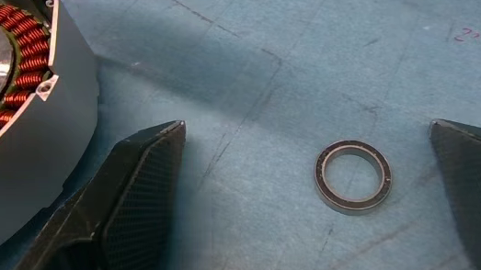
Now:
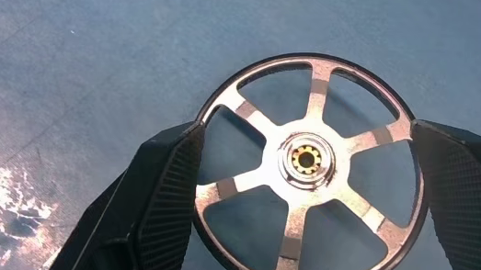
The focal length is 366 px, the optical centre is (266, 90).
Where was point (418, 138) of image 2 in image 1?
on the gripper
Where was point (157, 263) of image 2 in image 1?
on the gripper
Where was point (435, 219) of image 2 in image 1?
on the gripper
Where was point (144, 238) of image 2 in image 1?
on the gripper
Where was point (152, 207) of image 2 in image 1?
on the gripper
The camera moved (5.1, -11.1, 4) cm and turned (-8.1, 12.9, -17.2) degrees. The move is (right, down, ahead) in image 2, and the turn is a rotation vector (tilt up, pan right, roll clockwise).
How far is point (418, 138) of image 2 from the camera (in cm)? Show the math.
Same point in image 1: it moves with the camera, so can't triangulate
Depth by eye ≈ 10.3 cm
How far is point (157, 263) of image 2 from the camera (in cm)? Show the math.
Same point in image 1: it moves with the camera, so can't triangulate
Depth by eye ≈ 6.8 cm
